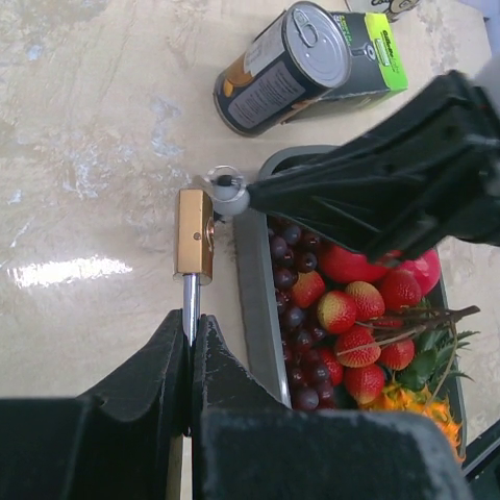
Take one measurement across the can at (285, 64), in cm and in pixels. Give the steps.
Real size ≈ 12.8 cm
Edges: (217, 108), (341, 29)
Size in the image = √((341 - 217)² + (108 - 29)²) = 147 px
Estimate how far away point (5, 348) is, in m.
0.275
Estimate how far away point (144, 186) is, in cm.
34.8
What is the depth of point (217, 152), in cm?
39.4
